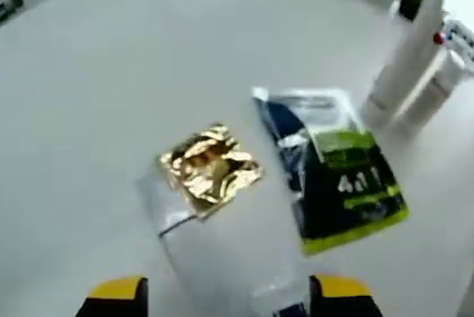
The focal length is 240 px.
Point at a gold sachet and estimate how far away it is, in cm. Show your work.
Position in the image: (209, 166)
Endpoints: (181, 189), (239, 144)
Span in pixels = sqrt((239 - 181)^2 + (189 - 144)^2) = 73 px
Actual span: about 6.0 cm
Distance from the camera = focal length * actual span / span in pixels = 240 * 6.0 / 73 = 19.7 cm
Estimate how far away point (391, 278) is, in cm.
14.5
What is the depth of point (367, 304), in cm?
7.2
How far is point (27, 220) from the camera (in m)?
0.150
